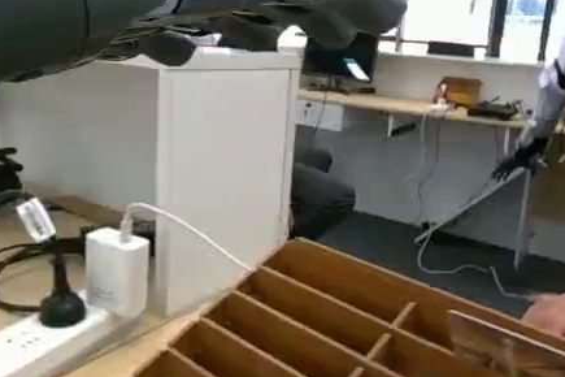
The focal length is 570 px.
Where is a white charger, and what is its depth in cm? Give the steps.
Location: (117, 254)
Edge pixels: (117, 230), (117, 315)
Span in pixels = 315 - 230 = 85 px
Actual span ≈ 7.0 cm
Distance = focal length × actual span / span in pixels = 570 × 7.0 / 85 = 46.9 cm
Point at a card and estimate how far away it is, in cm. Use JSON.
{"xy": [530, 363], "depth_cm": 24.0}
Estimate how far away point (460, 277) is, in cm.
244.6
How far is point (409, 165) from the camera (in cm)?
277.7
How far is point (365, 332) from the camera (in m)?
0.304
